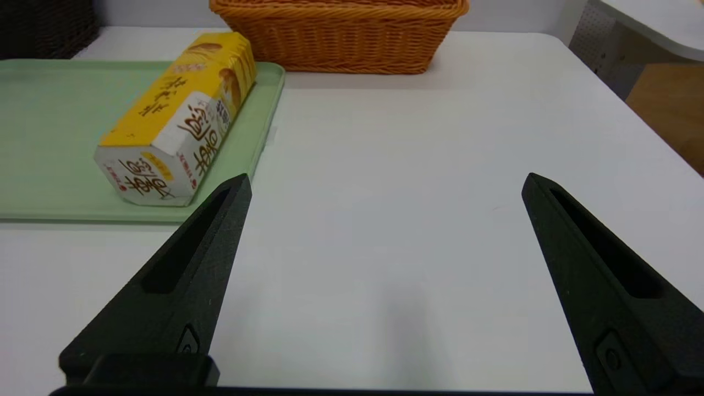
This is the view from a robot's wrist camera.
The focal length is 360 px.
Q: Does the spot at pixel [680, 377] fall at a range of less than 10 centimetres from the camera?
A: yes
Q: Please report the distance between the lens and the spot at pixel [365, 312]. Give it in centimeters. A rough figure will do.
A: 22 centimetres
Q: How far is the spot at pixel [276, 206] from me, looking through this camera? Give it in centimeters. A rough figure will do.
A: 29 centimetres
Q: I'm trying to figure out if the spot at pixel [124, 340] or the spot at pixel [117, 24] is closer to the camera. Which?
A: the spot at pixel [124, 340]
Q: camera to the spot at pixel [29, 359] distance pls
Give it in centimeters. A rough figure will do.
A: 20 centimetres
Q: how far away is the spot at pixel [304, 77] from the camera in this shot
Give it in centimeters. A rough figure will do.
A: 45 centimetres
